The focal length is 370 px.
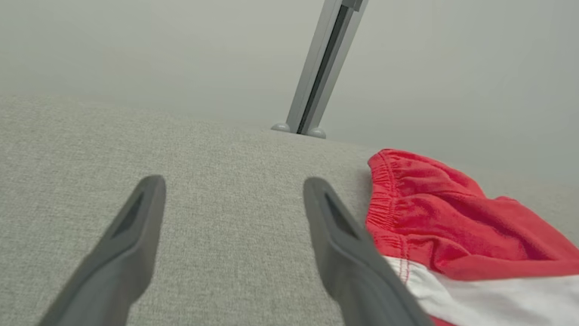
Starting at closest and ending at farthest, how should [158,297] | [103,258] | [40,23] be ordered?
[103,258]
[158,297]
[40,23]

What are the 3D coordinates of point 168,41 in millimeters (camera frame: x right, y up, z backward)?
(-199, 206, -599)

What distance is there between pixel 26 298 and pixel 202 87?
0.531 meters

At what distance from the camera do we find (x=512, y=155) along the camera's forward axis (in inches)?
34.28

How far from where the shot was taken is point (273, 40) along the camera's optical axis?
636mm

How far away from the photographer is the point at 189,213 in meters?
0.247

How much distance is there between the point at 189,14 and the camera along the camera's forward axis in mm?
583

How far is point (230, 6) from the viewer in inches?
23.23

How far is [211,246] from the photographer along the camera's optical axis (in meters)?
0.227

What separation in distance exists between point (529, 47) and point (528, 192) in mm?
417

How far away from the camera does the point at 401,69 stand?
2.343 feet

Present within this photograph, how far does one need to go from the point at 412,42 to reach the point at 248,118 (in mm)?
325

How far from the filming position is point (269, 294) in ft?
0.687

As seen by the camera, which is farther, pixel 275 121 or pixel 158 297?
pixel 275 121

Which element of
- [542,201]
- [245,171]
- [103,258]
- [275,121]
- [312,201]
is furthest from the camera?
[275,121]

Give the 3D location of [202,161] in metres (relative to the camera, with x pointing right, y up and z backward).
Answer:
(-0.073, 0.002, -0.310)

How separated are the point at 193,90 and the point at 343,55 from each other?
0.278 meters

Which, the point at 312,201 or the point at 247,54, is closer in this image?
the point at 312,201

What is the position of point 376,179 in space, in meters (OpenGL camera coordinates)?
(0.070, -0.012, -0.305)

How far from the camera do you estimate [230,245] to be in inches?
9.13

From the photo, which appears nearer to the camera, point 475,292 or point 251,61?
point 475,292

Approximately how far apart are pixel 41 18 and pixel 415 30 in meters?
0.627

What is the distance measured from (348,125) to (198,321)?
626mm
